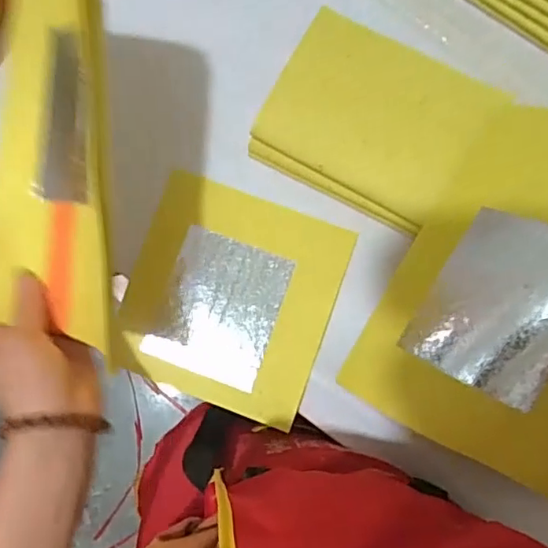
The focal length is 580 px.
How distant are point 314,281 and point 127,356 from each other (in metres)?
0.155

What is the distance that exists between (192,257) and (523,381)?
0.808ft

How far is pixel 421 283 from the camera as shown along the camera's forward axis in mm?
394

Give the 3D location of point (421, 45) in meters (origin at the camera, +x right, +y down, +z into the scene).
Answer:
(0.119, -0.185, 0.490)

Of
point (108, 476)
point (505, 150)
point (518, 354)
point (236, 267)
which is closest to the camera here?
point (518, 354)

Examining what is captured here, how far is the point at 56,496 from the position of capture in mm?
309

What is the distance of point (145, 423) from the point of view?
1.964ft

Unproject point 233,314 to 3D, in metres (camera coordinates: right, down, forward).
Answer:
(-0.032, 0.032, 0.451)

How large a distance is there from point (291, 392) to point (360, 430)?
0.194 ft

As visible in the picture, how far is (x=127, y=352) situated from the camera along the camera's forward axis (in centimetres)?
43.8

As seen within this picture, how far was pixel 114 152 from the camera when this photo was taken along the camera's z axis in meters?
0.472

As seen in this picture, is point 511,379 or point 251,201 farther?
point 251,201

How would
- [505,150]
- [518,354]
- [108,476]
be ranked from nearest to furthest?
[518,354] < [505,150] < [108,476]

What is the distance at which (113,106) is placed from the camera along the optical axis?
0.463m

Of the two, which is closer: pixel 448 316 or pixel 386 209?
pixel 448 316

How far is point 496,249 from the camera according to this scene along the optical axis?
1.213ft

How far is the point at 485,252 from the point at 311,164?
0.138m

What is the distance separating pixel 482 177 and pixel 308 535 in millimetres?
273

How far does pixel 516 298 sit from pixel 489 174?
0.095 meters

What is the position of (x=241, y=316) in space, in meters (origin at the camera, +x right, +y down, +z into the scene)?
(-0.026, 0.033, 0.451)

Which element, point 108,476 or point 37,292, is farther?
point 108,476

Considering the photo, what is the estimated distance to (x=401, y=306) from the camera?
391mm

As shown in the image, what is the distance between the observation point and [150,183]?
0.481 metres
